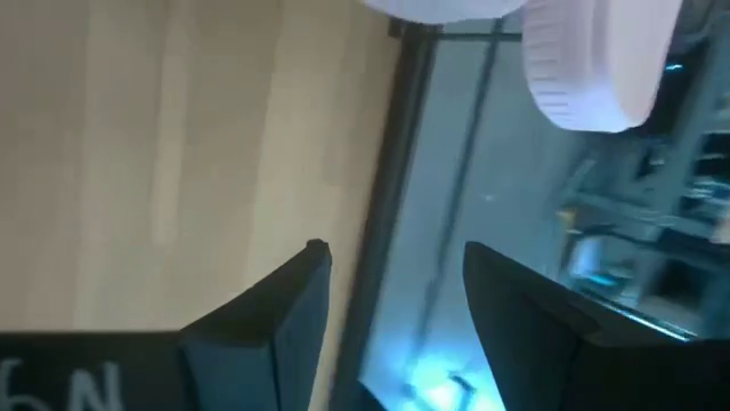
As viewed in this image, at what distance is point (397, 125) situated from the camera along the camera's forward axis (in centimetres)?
29.4

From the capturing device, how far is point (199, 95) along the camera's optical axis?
205 millimetres

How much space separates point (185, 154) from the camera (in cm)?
21.1

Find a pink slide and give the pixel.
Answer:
(593,57)

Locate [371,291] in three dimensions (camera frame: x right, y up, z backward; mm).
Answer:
(6, -77, -325)

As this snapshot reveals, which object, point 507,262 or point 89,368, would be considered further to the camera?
point 507,262

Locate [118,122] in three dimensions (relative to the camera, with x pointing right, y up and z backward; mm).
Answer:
(-126, 42, -187)

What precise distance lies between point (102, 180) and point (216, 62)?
0.287 ft

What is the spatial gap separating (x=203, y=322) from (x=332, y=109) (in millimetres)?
214

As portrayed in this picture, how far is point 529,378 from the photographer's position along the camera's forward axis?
0.07m

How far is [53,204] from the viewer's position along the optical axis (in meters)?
0.18

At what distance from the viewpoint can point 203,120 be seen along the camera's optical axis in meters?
0.21

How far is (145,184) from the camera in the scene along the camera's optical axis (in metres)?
0.20

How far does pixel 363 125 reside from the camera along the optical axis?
0.28 m

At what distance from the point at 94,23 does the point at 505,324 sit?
0.21m

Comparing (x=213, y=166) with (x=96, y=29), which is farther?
(x=213, y=166)

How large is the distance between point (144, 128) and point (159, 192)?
0.04 m

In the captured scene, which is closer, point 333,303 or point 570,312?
point 570,312
